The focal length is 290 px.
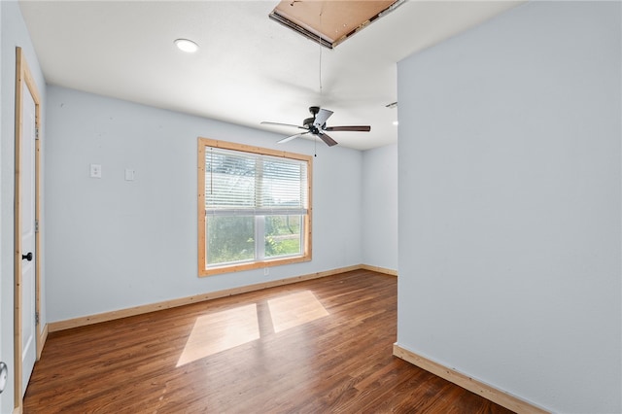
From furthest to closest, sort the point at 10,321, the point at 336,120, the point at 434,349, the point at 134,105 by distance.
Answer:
the point at 336,120 → the point at 134,105 → the point at 434,349 → the point at 10,321

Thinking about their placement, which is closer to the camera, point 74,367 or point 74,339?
point 74,367

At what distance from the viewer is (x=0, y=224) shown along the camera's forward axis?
1405 millimetres

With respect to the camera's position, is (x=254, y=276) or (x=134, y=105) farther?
(x=254, y=276)

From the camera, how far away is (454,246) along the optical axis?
6.89 feet

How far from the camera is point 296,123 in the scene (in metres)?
4.27

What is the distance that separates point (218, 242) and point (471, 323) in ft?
10.8

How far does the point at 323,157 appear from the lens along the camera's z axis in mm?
5359

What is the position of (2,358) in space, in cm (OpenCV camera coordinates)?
(-154, 75, 142)

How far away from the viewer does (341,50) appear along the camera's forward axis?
2.29 metres

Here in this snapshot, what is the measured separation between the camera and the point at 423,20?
1939 mm

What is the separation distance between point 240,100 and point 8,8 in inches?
77.1

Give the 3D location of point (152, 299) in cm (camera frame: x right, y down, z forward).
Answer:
(-194, 113, 349)

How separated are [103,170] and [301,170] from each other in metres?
2.91

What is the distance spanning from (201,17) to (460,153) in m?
2.01

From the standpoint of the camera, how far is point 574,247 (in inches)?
62.2

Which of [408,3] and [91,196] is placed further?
[91,196]

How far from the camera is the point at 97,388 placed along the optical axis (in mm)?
2006

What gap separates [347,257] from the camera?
5809 millimetres

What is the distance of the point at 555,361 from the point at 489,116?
60.4 inches

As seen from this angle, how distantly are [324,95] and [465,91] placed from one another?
1.57m

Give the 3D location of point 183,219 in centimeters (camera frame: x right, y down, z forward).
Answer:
(-168, 16, 375)

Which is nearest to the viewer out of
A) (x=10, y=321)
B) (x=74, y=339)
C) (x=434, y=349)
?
(x=10, y=321)
